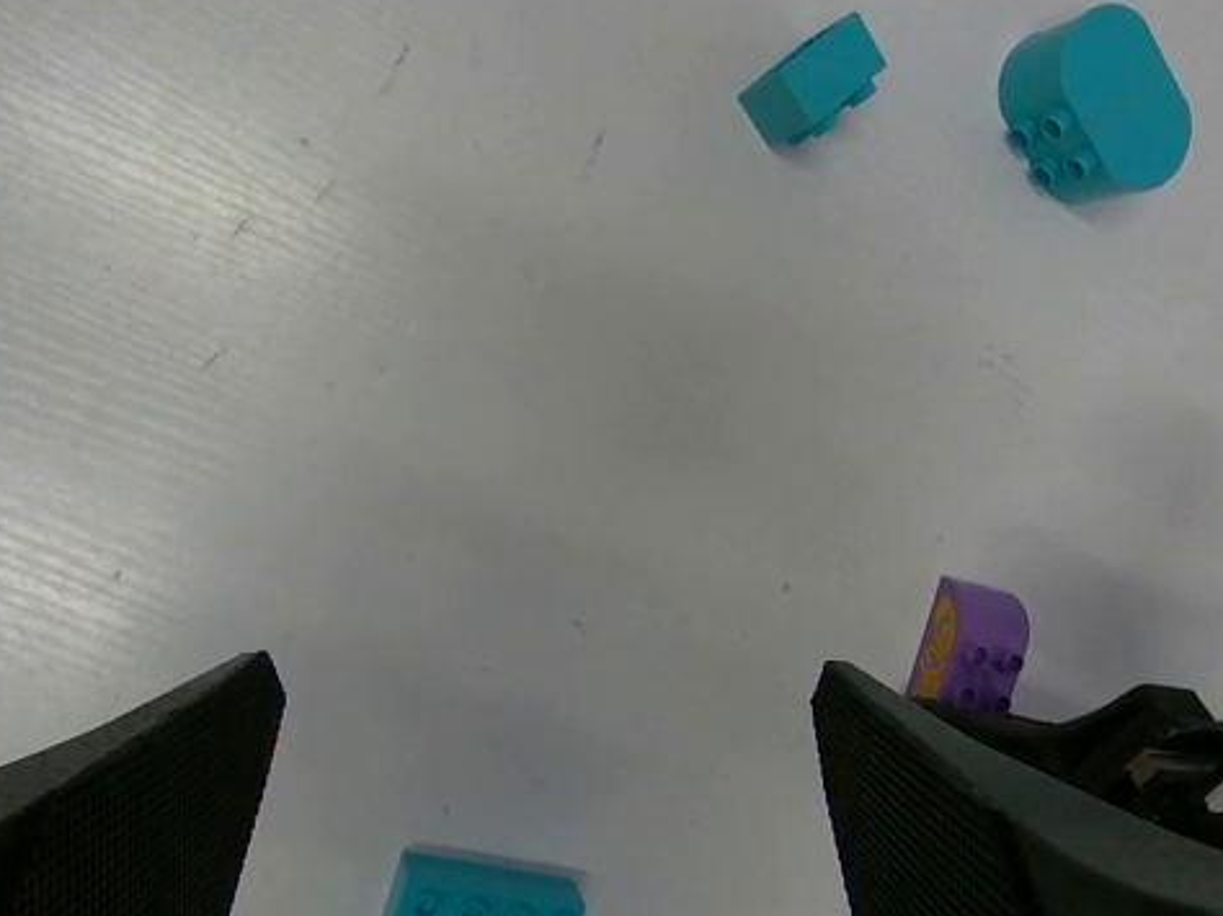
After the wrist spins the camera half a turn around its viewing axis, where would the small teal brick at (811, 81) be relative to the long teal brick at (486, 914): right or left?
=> Left.
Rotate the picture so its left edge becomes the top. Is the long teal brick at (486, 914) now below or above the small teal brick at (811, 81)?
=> Above.
